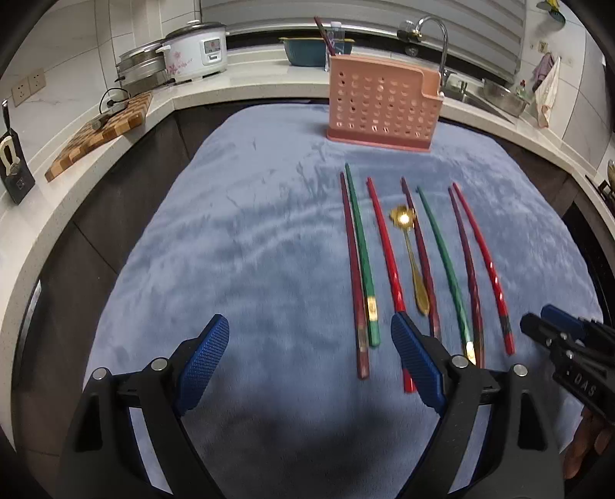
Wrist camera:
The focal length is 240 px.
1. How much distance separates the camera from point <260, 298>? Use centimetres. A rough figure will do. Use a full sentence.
In camera coordinates, point <260, 298> has a depth of 18 centimetres.
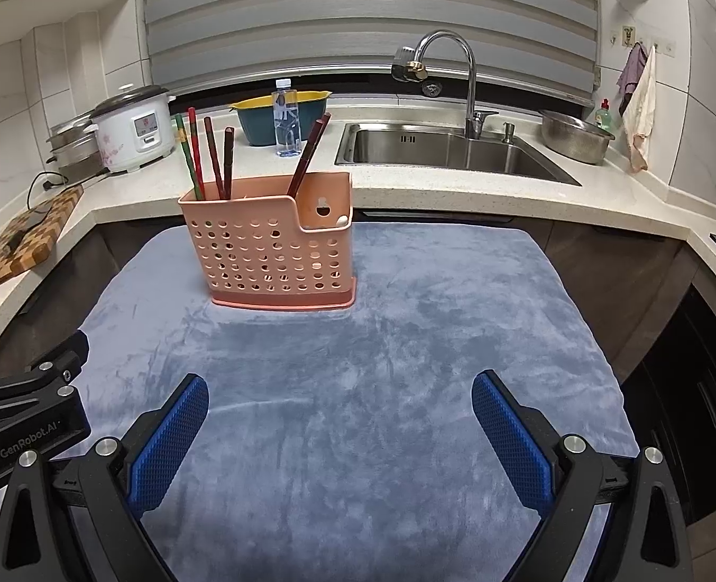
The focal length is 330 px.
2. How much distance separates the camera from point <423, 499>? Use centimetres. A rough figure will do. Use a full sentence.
In camera coordinates, point <423, 499> has a depth of 21 centimetres.
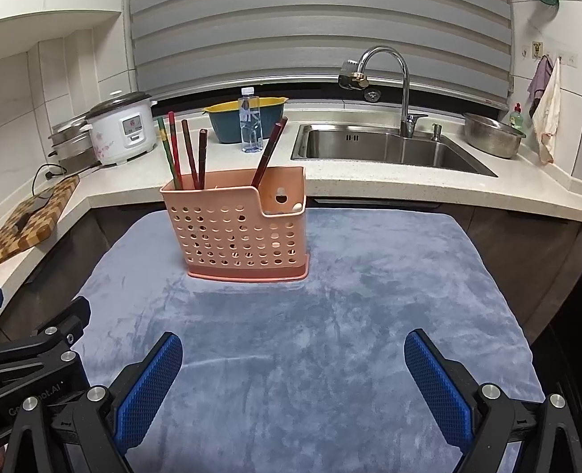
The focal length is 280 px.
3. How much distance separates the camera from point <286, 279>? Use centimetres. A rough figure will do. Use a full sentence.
In camera coordinates, point <286, 279> has a depth of 38 centimetres.
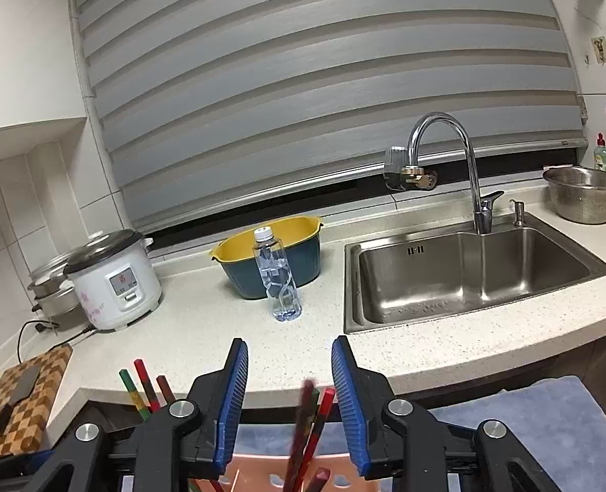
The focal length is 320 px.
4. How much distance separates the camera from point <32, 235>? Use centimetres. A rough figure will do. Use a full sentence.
In camera coordinates, point <32, 235> has a depth of 86 centimetres.
